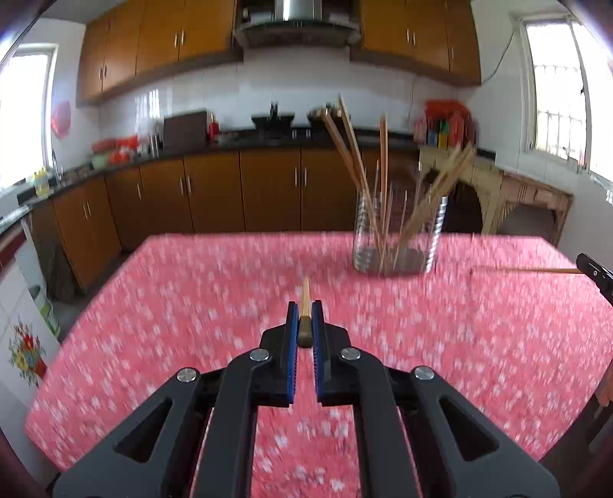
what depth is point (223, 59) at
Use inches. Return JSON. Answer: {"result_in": 50.4}
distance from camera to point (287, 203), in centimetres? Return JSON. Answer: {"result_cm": 150.1}
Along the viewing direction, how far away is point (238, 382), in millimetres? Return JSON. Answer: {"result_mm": 63}
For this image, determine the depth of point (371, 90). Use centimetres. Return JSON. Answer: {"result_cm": 162.7}
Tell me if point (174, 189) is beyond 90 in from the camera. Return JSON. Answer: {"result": false}
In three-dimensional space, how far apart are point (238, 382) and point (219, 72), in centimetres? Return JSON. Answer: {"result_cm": 218.1}
